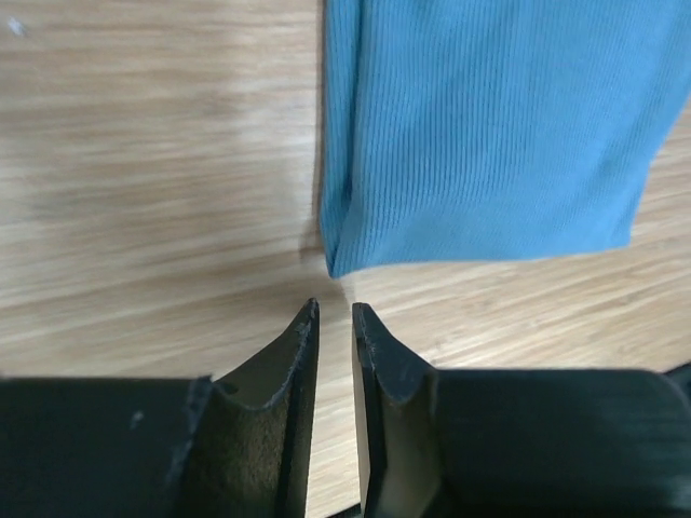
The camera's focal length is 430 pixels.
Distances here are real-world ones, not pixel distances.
[request] Could you work out the distance between the spot at pixel 166,287 and the spot at pixel 606,340? A rough figure will do. Use a full sentence.
[reply] As the crow flies, the spot at pixel 166,287 to the spot at pixel 606,340 is 22 cm.
[request] The spot at pixel 272,485 from the spot at pixel 400,174, distance? A rough figure will do. Use a full sentence.
[reply] The actual distance between the spot at pixel 272,485 and the spot at pixel 400,174 is close to 10 cm.
[request] Identify whichever of the spot at pixel 166,287 and the spot at pixel 587,172 lies farther from the camera. Use a full sentence.
[reply] Between the spot at pixel 587,172 and the spot at pixel 166,287, the one that lies farther from the camera is the spot at pixel 587,172.
[request] The spot at pixel 400,174 — depth? A rough figure will do. Use a full sentence.
[reply] The camera sees the spot at pixel 400,174 at a depth of 13 cm.
[request] If I'm looking through this camera, how far away is the spot at pixel 404,122? A rough figure will do. Use a full sentence.
[reply] The photo places the spot at pixel 404,122 at a depth of 13 cm.
